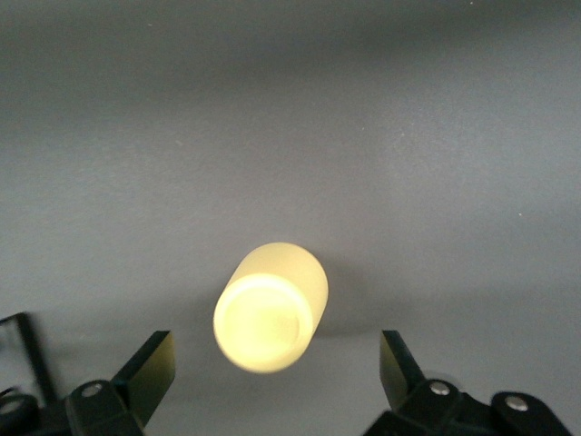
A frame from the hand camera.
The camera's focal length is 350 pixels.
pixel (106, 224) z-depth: 11 inches.
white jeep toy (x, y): Not visible.
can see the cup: Yes.
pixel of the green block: Not in view.
